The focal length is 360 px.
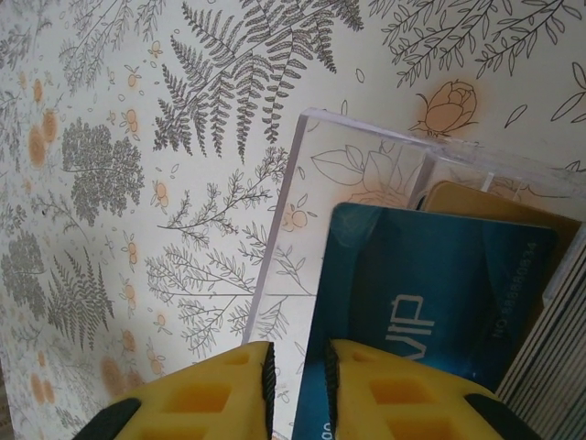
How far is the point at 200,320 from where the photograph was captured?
231mm

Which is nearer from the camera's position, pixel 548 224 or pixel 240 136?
pixel 548 224

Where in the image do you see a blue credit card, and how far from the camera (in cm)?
[431, 285], 8.9 cm

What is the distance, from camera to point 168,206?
0.777ft

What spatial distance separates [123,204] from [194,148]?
0.10m

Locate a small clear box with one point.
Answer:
(365, 137)

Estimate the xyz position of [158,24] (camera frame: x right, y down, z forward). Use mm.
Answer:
(-85, -122, 221)

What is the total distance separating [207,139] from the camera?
0.21 metres

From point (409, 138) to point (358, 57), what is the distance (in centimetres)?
4.1

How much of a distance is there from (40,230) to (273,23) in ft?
1.14

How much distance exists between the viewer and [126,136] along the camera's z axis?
25.7 centimetres

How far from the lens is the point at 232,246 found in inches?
8.08

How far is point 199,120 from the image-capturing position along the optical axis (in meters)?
0.21

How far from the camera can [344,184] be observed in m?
0.16

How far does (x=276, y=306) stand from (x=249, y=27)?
5.67 inches

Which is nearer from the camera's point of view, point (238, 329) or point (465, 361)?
point (465, 361)

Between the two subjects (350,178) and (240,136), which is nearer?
(350,178)

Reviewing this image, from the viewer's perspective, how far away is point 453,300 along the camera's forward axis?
9.1cm

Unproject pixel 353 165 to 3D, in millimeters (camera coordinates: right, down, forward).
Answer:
(25, -23, 155)
